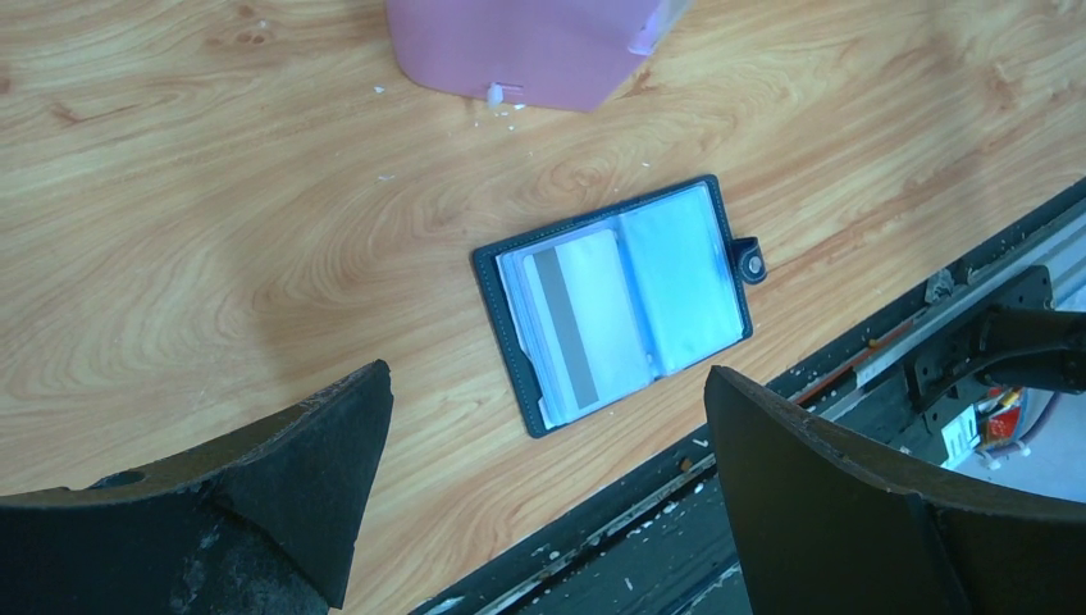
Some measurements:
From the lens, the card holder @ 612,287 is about 29.7 cm away.
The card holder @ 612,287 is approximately 9.8 cm in width.
